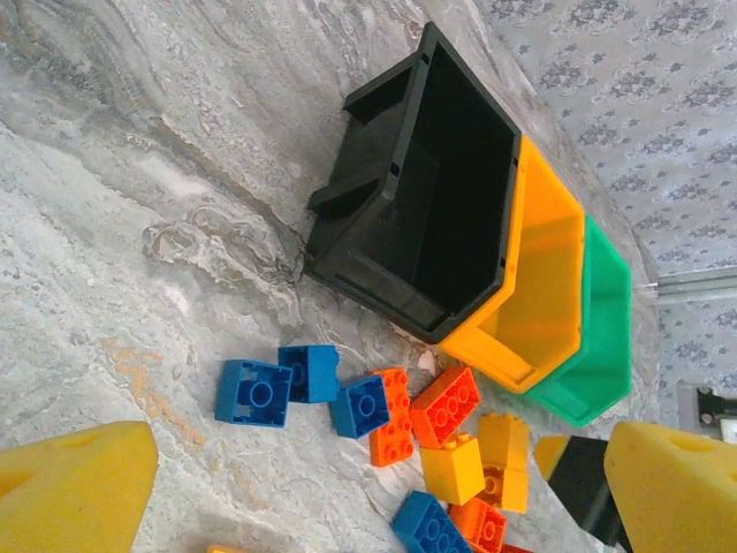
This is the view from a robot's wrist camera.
Gripper fingertips — closer to the yellow bin at (x=523, y=333) or the black bin at (x=412, y=207)?
the black bin

how much to nudge the hand left or right for the small yellow brick at (x=451, y=467)
Report lengths in centimetres. A rough figure will do.
right 5 centimetres

Check whether the blue square brick at (x=255, y=388) sits less than 8.4 centimetres away from the jaw tips.
no

Identify whether the end effector should move up or down in the wrist image to point at the small yellow brick at (x=451, y=467).
down

What is the forward (approach-axis) distance from the jaw tips to the small yellow brick at (x=451, y=467), in centimetres? A rough figure will do.
16 centimetres

